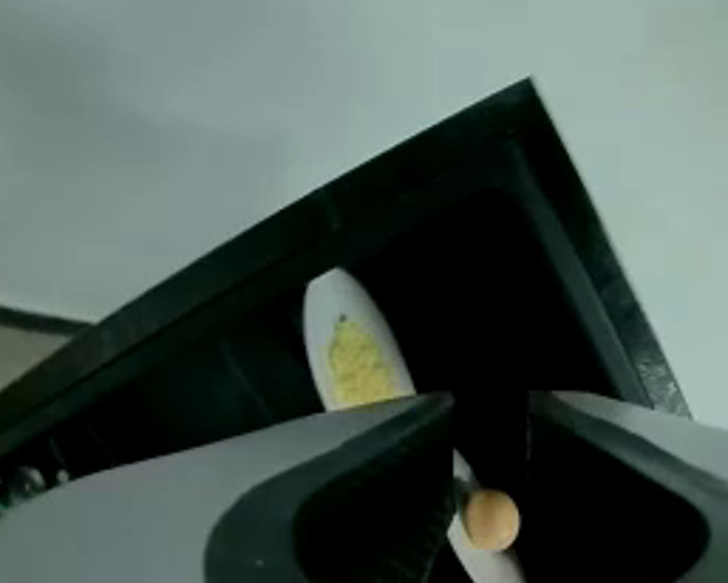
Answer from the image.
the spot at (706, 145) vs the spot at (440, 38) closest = the spot at (440, 38)
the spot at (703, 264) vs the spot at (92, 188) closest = the spot at (92, 188)
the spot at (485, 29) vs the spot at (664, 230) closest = the spot at (485, 29)
